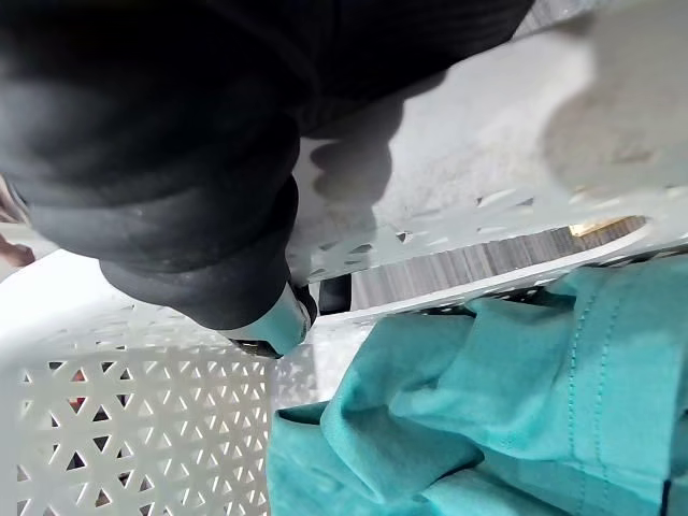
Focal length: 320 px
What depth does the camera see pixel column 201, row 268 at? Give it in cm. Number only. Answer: 6.2
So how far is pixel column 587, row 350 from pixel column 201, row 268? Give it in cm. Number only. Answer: 12.2
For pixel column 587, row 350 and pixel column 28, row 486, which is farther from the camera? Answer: pixel column 28, row 486
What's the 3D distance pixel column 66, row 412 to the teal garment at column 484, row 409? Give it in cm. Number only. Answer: 19.8
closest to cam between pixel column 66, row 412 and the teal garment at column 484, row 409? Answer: teal garment at column 484, row 409
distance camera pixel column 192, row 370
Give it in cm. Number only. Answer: 22.6
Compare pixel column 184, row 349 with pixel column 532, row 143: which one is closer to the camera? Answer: pixel column 532, row 143
